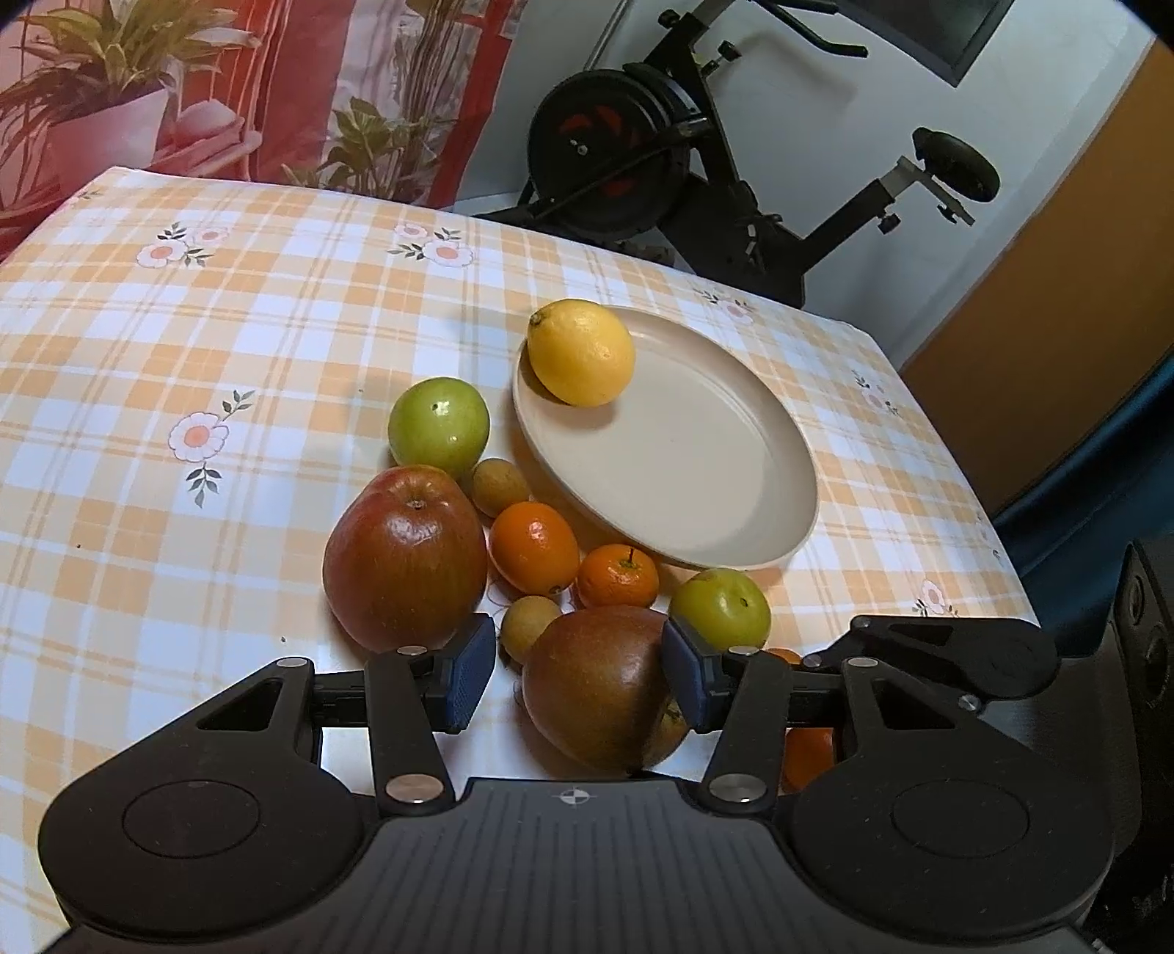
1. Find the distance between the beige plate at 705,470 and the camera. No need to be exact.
approximately 32 centimetres
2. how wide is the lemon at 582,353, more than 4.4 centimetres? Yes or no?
yes
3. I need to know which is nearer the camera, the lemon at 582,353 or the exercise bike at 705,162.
the lemon
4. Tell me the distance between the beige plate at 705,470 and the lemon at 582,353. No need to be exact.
approximately 10 centimetres
